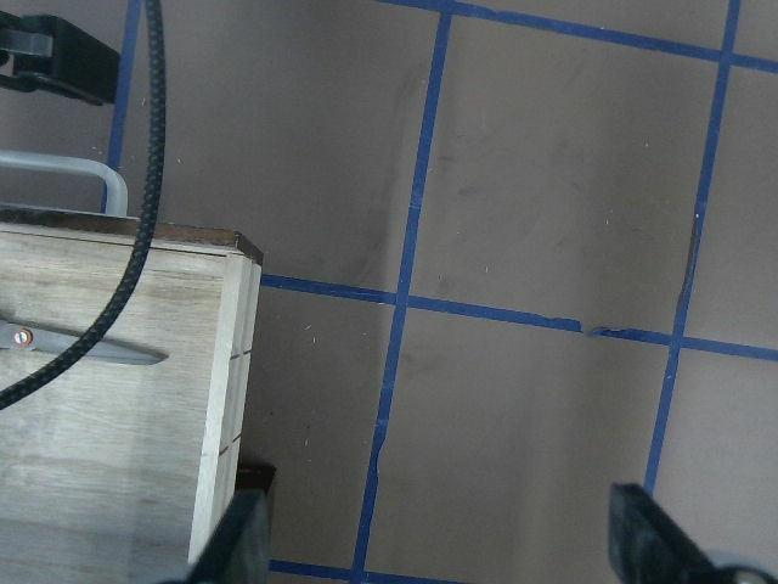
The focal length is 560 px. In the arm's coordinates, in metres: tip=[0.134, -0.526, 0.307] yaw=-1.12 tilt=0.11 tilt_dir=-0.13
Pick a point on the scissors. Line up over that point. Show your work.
Scissors: at (20, 337)
Spot straight below the gripper: (387, 360)
Error right in the image ~ -0.225 m
Error up in the image ~ 0.035 m
Image right, in the arm's axes = (cos(yaw), sin(yaw)) = (cos(-1.12), sin(-1.12)) = (0.436, -0.900)
Image up, in the arm's axes = (-sin(yaw), cos(yaw)) = (0.900, 0.436)
Move = error right * image right + error up * image up = -0.225 * (0.436, -0.900) + 0.035 * (0.900, 0.436) = (-0.067, 0.218) m
New position = tip + move = (0.134, -0.526) + (-0.067, 0.218) = (0.067, -0.308) m
Distance to move = sqrt((-0.067)**2 + 0.218**2) = 0.228 m
Lined up before the move (within 0.02 m)? 0.228 >= 0.02, so no
